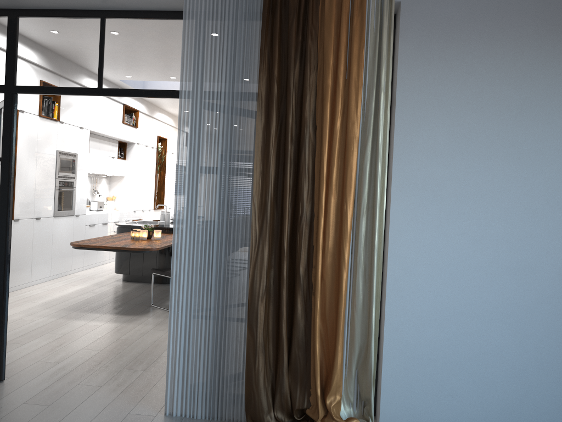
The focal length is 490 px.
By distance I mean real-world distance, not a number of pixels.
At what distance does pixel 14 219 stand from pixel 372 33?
546 centimetres

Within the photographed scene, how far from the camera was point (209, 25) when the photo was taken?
3120 mm

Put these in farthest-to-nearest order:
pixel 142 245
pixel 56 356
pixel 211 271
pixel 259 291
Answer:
1. pixel 142 245
2. pixel 56 356
3. pixel 211 271
4. pixel 259 291

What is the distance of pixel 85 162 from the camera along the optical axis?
8197mm

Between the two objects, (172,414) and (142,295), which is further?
(142,295)

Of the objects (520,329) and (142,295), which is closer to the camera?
(520,329)

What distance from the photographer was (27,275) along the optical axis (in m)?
6.74

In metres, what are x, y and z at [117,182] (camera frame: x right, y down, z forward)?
(-3.46, -0.34, 10.31)

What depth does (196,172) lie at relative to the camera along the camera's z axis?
10.3 ft

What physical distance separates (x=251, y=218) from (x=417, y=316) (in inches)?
47.6

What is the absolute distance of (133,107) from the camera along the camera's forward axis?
32.4ft

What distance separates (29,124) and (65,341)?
3446 mm

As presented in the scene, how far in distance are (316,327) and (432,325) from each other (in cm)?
74

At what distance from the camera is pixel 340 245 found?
2960 millimetres

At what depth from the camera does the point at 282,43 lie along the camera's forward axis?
9.90 ft

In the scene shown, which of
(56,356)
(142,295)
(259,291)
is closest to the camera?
(259,291)

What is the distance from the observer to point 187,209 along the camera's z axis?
3151mm

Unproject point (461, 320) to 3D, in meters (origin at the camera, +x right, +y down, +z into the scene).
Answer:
(1.12, 0.75, 3.01)

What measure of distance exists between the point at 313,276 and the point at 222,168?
2.94ft

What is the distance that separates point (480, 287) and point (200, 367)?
1833 millimetres

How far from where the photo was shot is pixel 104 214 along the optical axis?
8.98 meters

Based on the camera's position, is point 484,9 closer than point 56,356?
Yes

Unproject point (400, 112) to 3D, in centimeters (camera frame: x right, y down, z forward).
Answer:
(75, -53, 305)
